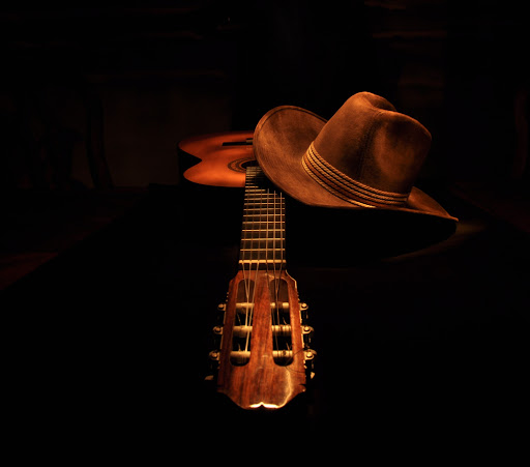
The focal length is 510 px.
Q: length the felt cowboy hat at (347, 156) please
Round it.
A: About 35cm, I think.
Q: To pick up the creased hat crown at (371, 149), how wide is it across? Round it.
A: roughly 18cm
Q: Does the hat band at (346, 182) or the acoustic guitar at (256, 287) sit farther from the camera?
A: Looks like the hat band.
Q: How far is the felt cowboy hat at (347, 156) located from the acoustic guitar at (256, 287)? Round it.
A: Around 28cm.
